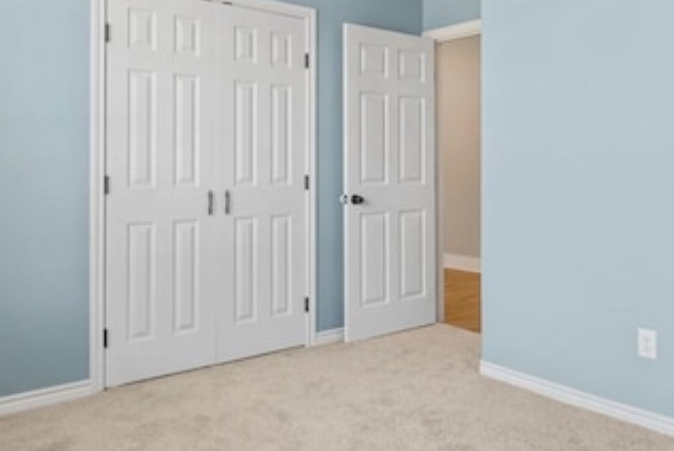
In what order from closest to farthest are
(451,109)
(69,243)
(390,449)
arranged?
1. (390,449)
2. (69,243)
3. (451,109)

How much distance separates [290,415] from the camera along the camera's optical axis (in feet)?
9.46

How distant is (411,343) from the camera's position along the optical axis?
13.2 feet

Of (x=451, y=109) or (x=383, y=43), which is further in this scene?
(x=451, y=109)

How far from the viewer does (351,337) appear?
406 centimetres

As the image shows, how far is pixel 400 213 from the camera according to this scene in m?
4.28

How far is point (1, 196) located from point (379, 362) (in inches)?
83.6

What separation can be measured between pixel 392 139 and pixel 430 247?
844 mm

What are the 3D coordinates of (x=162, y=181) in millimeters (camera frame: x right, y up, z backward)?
(-914, 239, -3278)

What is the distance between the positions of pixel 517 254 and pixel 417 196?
125 centimetres

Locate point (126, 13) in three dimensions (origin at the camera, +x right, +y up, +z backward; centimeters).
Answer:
(-106, 107, -304)

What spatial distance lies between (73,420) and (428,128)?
9.27ft

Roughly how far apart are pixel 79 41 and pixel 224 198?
112 cm

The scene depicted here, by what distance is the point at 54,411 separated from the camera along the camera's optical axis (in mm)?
2935

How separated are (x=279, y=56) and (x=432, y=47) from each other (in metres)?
1.28

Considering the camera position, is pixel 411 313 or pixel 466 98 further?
pixel 466 98

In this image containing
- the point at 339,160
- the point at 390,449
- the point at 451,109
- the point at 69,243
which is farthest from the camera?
the point at 451,109

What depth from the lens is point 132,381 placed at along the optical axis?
10.7 ft

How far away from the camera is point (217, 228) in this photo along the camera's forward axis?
351 cm

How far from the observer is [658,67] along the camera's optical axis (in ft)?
8.52

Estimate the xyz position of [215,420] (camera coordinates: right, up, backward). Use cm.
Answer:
(-52, -82, -284)

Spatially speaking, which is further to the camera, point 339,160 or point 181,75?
point 339,160

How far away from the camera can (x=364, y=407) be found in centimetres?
298
